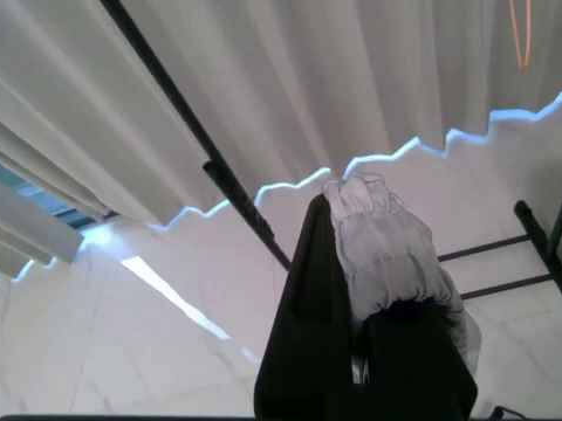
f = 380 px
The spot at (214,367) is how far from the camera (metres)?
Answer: 1.302m
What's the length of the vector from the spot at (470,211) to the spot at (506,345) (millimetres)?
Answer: 468mm
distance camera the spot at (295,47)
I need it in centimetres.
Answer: 117.8cm
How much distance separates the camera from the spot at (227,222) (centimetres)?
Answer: 166.8cm
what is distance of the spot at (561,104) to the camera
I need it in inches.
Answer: 54.4in
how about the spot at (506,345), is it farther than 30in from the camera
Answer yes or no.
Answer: yes
